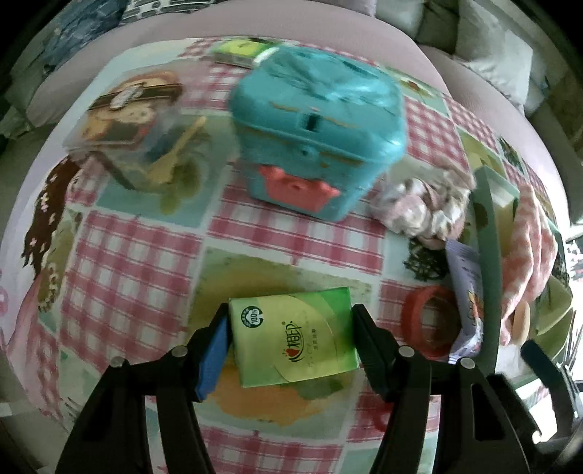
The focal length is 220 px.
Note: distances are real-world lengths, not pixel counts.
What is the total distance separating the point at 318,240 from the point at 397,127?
0.299 feet

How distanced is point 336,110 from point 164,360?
0.117 m

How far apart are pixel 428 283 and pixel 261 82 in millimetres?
172

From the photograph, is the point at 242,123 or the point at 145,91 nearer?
the point at 242,123

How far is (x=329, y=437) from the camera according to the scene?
0.112m

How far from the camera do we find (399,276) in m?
0.149

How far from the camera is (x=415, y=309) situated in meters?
0.129

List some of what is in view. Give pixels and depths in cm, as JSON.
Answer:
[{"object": "teal box", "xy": [317, 124], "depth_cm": 7.3}]

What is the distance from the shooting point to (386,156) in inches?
3.02

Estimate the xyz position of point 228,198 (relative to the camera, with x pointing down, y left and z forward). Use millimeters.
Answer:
(-38, 44, 153)

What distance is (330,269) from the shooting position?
14.6cm

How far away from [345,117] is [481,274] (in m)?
0.183

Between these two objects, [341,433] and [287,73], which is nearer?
[287,73]

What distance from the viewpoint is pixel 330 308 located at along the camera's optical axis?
110mm

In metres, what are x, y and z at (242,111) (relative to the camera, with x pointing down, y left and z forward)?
(-0.055, 0.019, 0.075)

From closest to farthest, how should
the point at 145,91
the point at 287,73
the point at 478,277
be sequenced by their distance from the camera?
the point at 287,73, the point at 145,91, the point at 478,277

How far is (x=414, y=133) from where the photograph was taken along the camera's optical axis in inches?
7.69

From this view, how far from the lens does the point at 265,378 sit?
9.9 cm
